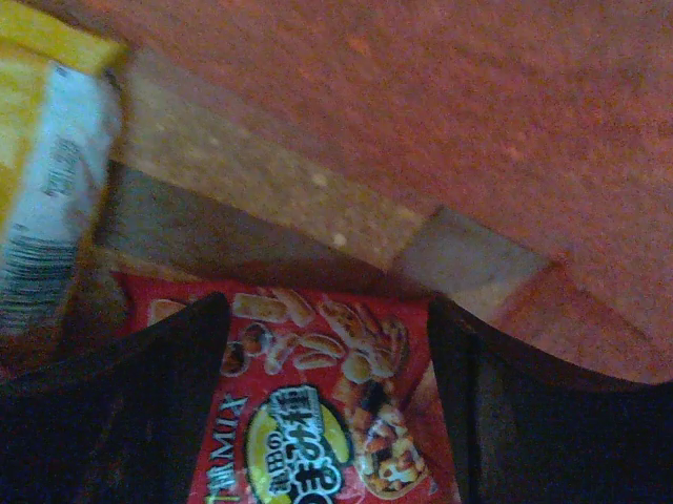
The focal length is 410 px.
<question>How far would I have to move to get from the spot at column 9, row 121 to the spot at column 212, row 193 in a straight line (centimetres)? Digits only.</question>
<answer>5.7</answer>
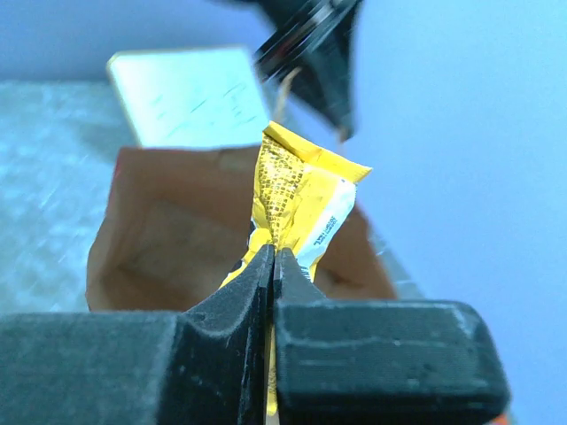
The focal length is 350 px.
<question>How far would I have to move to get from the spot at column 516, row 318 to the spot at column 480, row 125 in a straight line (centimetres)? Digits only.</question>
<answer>34.7</answer>
